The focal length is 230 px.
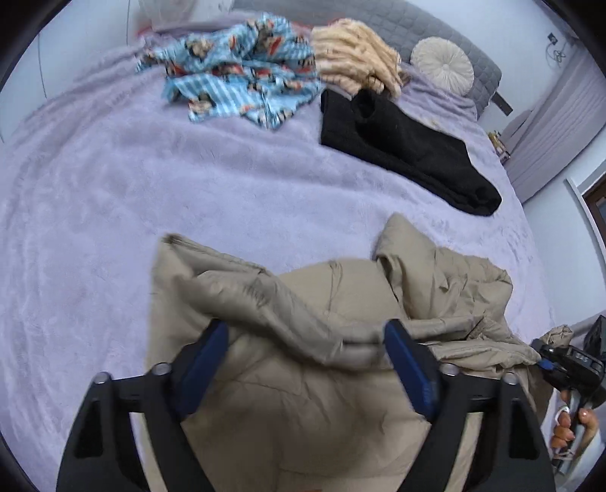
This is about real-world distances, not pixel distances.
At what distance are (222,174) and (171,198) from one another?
75 millimetres

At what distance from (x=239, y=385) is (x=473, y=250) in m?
0.464

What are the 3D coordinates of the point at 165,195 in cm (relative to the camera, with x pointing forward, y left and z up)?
(24.2, 16.9, 7.8)

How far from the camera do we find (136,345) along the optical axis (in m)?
0.170

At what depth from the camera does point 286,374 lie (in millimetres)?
170

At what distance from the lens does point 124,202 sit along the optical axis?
221mm

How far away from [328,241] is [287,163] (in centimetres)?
12.7

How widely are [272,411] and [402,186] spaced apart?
15.15 inches

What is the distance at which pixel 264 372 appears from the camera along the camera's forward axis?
16.6 cm

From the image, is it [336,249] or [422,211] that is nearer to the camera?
[336,249]

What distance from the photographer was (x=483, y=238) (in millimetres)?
416

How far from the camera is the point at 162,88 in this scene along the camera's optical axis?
0.327 meters

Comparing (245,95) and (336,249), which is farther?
(245,95)

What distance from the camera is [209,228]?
0.247 m

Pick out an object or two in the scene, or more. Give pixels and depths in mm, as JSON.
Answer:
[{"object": "lilac bedspread", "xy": [114, 212], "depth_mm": 212}]

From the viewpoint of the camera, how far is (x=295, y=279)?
0.220 m

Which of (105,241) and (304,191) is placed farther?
(304,191)

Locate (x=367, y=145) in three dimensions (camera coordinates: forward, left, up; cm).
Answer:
(37.9, -11.5, 20.6)
